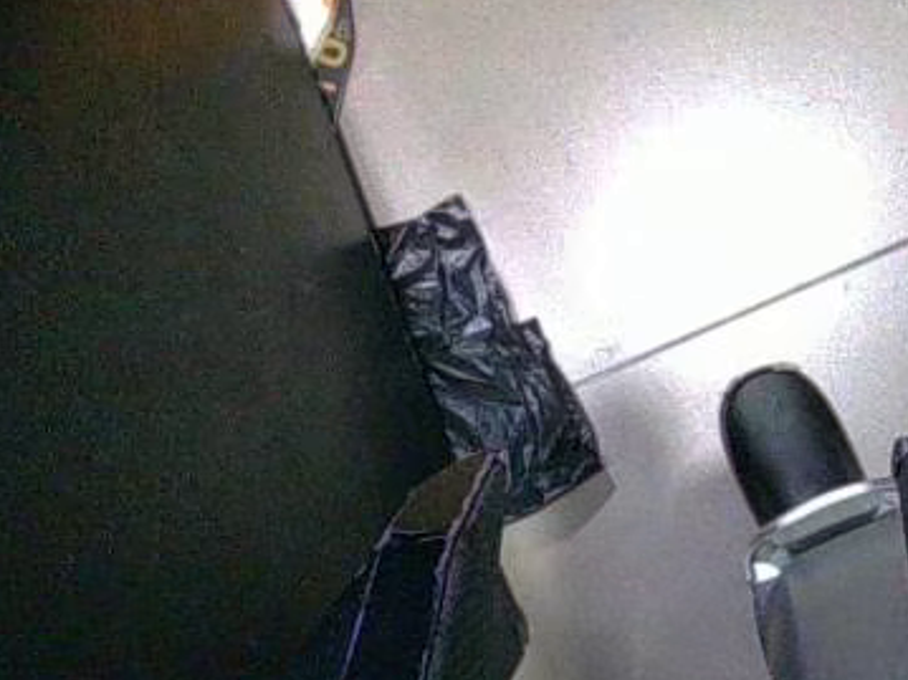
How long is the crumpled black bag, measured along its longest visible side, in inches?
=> I'd guess 8.0 inches.
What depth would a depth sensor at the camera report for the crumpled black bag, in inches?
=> Roughly 26.1 inches.
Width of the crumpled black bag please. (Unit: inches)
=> About 3.1 inches across.
